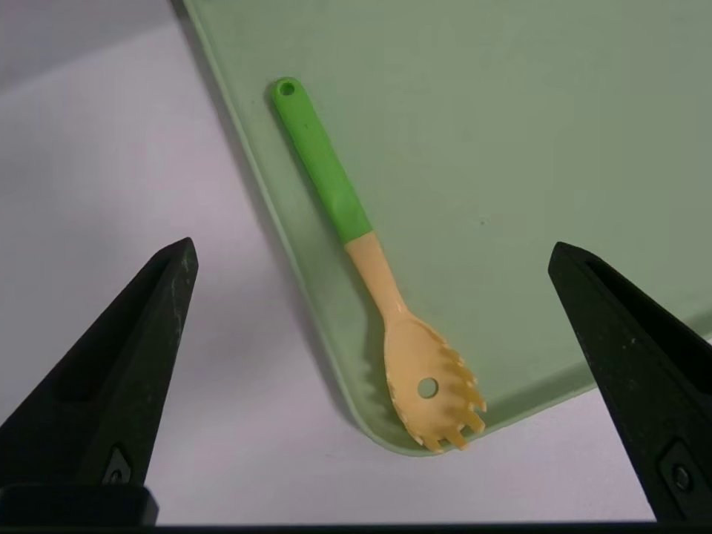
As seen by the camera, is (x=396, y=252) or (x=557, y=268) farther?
(x=396, y=252)

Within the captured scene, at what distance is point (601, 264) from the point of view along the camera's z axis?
4.30 inches

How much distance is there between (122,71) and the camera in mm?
212

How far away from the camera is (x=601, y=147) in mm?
230

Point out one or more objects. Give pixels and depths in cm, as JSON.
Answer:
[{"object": "spoon", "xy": [373, 267], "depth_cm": 20.7}]

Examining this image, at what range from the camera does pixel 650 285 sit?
23.2cm

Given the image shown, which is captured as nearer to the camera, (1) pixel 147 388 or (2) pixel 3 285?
(1) pixel 147 388

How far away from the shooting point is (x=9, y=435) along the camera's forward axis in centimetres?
6.5

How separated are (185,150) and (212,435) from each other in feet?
0.43

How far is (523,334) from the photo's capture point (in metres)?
0.23

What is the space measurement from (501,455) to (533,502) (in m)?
0.03

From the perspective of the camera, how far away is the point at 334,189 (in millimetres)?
206

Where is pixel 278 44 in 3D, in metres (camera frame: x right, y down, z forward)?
(-0.036, -0.101, 0.216)

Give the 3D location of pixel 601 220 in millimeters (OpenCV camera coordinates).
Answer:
(115, -22, 230)

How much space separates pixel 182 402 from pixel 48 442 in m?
0.16

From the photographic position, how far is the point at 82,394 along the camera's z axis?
75 mm

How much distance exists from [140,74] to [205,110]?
0.110ft

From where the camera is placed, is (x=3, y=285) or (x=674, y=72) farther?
(x=674, y=72)
